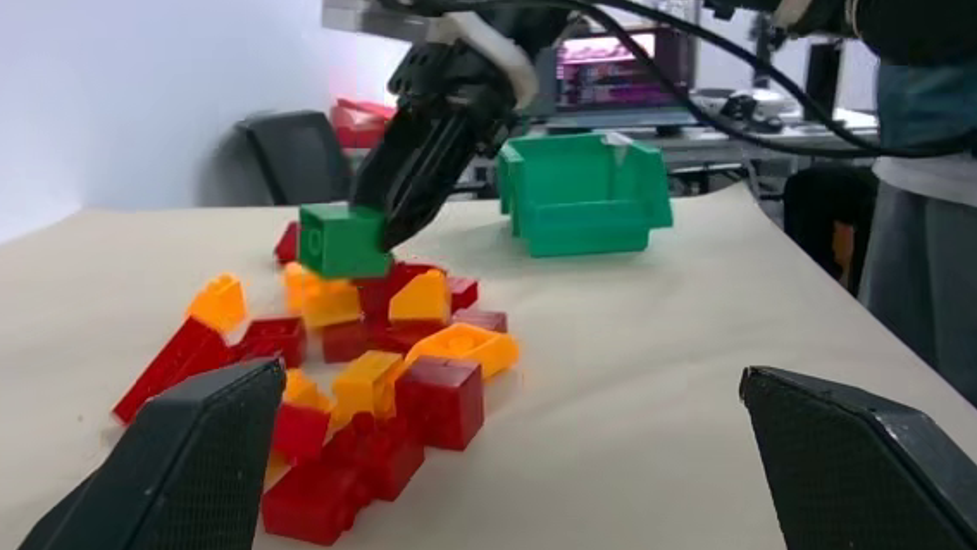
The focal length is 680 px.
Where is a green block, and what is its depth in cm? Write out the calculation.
Pixel: (338, 237)
Edges: (300, 241), (379, 241)
Size in pixels = 379 − 300 = 79 px
Physical size ≈ 4.1 cm
Depth = focal length × physical size ÷ size in pixels = 680 × 4.1 ÷ 79 = 35.3 cm
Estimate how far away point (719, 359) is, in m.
0.38
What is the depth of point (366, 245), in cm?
35.2
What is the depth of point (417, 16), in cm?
31.1
